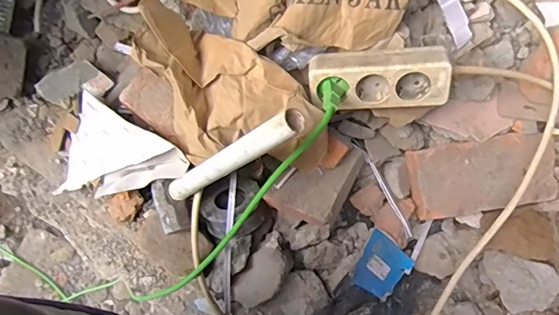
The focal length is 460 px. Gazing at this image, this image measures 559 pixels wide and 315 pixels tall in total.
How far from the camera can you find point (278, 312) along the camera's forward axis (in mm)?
628

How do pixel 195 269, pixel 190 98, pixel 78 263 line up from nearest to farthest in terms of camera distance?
pixel 190 98
pixel 195 269
pixel 78 263

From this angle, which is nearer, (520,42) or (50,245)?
(520,42)

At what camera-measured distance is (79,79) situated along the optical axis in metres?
0.662

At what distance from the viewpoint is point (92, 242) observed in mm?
933

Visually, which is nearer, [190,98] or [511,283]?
[190,98]

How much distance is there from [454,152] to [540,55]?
0.555 feet

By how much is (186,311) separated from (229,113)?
0.533 m

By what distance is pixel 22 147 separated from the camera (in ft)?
2.276

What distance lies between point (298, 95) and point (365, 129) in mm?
147

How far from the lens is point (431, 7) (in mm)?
627

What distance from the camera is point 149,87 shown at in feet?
1.877

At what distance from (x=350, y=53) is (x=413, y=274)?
1.085ft

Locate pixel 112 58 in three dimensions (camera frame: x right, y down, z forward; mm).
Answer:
(-251, -148, 695)

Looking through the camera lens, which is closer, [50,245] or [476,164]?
[476,164]

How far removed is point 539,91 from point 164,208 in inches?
20.04

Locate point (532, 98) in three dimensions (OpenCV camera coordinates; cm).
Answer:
(33.4, -7.8, 61.1)

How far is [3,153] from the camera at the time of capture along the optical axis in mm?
979

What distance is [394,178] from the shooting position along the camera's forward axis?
64.7cm

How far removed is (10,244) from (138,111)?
37.61 inches

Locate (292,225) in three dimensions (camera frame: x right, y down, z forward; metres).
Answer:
(0.018, 0.094, 0.641)

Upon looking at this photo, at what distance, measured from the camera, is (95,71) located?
0.665 metres

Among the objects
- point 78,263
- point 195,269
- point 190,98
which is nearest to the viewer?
point 190,98
